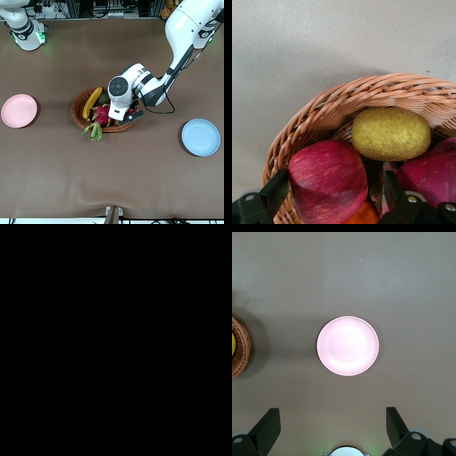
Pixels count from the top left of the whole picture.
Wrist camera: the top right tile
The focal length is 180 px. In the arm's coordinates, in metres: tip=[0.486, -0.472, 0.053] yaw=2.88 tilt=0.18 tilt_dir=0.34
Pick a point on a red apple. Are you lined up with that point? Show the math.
Red apple: at (328, 180)
Going straight down, the gripper lands at: (336, 182)
Gap right in the image ≈ 0.000 m
Gap up in the image ≈ 0.018 m
Image right, in the arm's axes = (cos(yaw), sin(yaw)) = (cos(2.88), sin(2.88)) = (-0.966, 0.259)
Image up, in the arm's axes = (-sin(yaw), cos(yaw)) = (-0.259, -0.966)
Move = gap right · image right + gap up · image up = 0.000 · (-0.966, 0.259) + 0.018 · (-0.259, -0.966) = (-0.005, -0.017) m
New position = tip + move = (0.486, -0.472) + (-0.005, -0.017) = (0.481, -0.489) m
Distance to move = √((-0.005)² + (-0.017)²) = 0.018 m
Lined up (within 0.02 m)? 0.018 < 0.02, so yes
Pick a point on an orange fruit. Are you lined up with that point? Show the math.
Orange fruit: at (360, 216)
Going straight down, the gripper lands at: (336, 182)
Gap right in the image ≈ 0.022 m
Gap up in the image ≈ -0.037 m
Image right, in the arm's axes = (cos(yaw), sin(yaw)) = (cos(2.88), sin(2.88)) = (-0.966, 0.259)
Image up, in the arm's axes = (-sin(yaw), cos(yaw)) = (-0.259, -0.966)
Move = gap right · image right + gap up · image up = 0.022 · (-0.966, 0.259) + (-0.037) · (-0.259, -0.966) = (-0.012, 0.041) m
New position = tip + move = (0.486, -0.472) + (-0.012, 0.041) = (0.474, -0.431) m
Distance to move = √((-0.012)² + 0.041²) = 0.043 m
Lined up (within 0.02 m)? 0.043 ≥ 0.02, so no
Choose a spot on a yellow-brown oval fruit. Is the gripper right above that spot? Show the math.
Yellow-brown oval fruit: at (391, 134)
Going straight down, the gripper lands at: (336, 182)
Gap right in the image ≈ 0.047 m
Gap up in the image ≈ 0.050 m
Image right, in the arm's axes = (cos(yaw), sin(yaw)) = (cos(2.88), sin(2.88)) = (-0.966, 0.259)
Image up, in the arm's axes = (-sin(yaw), cos(yaw)) = (-0.259, -0.966)
Move = gap right · image right + gap up · image up = 0.047 · (-0.966, 0.259) + 0.050 · (-0.259, -0.966) = (-0.058, -0.036) m
New position = tip + move = (0.486, -0.472) + (-0.058, -0.036) = (0.428, -0.508) m
Distance to move = √((-0.058)² + (-0.036)²) = 0.068 m
Lined up (within 0.02 m)? 0.068 ≥ 0.02, so no
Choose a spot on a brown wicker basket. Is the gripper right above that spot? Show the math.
Brown wicker basket: at (393, 88)
Going straight down, the gripper lands at: (336, 182)
Gap right in the image ≈ 0.048 m
Gap up in the image ≈ 0.084 m
Image right, in the arm's axes = (cos(yaw), sin(yaw)) = (cos(2.88), sin(2.88)) = (-0.966, 0.259)
Image up, in the arm's axes = (-sin(yaw), cos(yaw)) = (-0.259, -0.966)
Move = gap right · image right + gap up · image up = 0.048 · (-0.966, 0.259) + 0.084 · (-0.259, -0.966) = (-0.068, -0.069) m
New position = tip + move = (0.486, -0.472) + (-0.068, -0.069) = (0.418, -0.541) m
Distance to move = √((-0.068)² + (-0.069)²) = 0.097 m
Lined up (within 0.02 m)? 0.097 ≥ 0.02, so no
